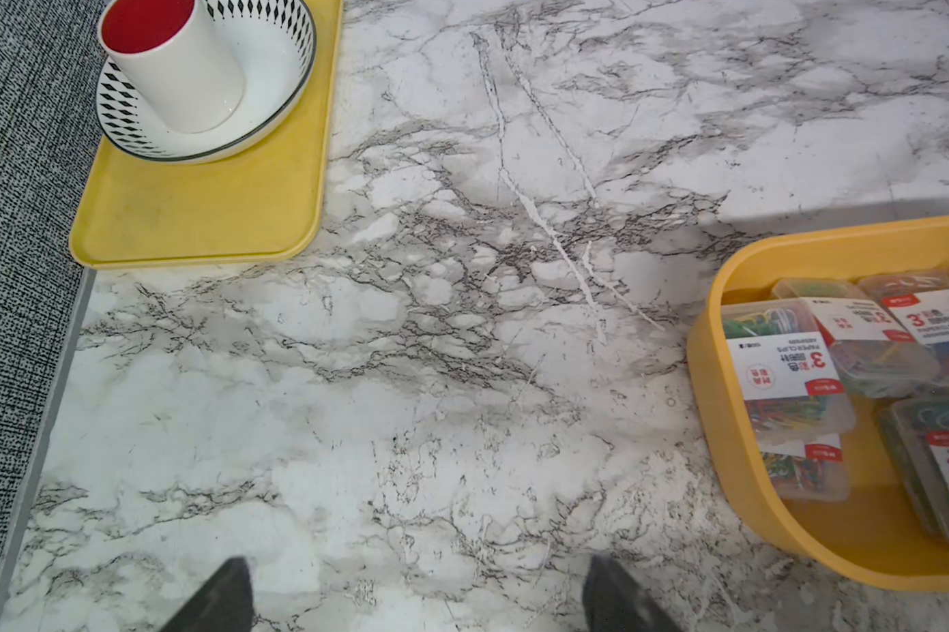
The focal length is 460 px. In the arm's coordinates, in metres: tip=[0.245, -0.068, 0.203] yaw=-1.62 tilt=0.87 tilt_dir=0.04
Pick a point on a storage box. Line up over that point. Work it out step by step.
Storage box: at (716, 429)
Spot straight below the gripper: (444, 544)
Offset right in the image ≈ 0.152 m
Offset up in the image ≈ 0.057 m
Image right, in the arm's axes = (cos(yaw), sin(yaw)) = (cos(-1.62), sin(-1.62)) = (-0.049, -0.999)
Image up, in the arm's axes = (-sin(yaw), cos(yaw)) = (0.999, -0.049)
Move = offset right × image right + offset up × image up = 0.152 × (-0.049, -0.999) + 0.057 × (0.999, -0.049) = (0.049, -0.155) m
Goal = tip + move = (0.245, -0.068) + (0.049, -0.155) = (0.294, -0.223) m
Length of the move = √(0.049² + (-0.155)²) = 0.163 m
Lined up already (within 0.02 m)? 0.163 ≥ 0.02, so no
